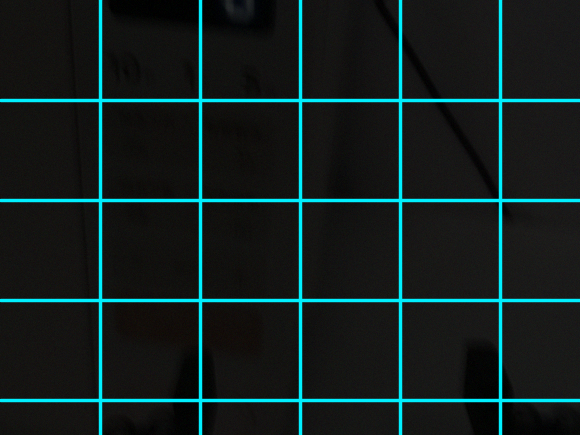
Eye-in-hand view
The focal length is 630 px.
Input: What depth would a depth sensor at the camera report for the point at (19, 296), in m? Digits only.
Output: 0.258
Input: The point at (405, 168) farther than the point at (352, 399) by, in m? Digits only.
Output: 0.175
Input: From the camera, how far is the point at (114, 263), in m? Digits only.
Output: 0.242
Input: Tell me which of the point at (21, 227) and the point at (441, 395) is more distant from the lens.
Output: point at (441, 395)
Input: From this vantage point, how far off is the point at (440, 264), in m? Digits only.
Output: 0.468
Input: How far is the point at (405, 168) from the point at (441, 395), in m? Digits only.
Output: 0.220
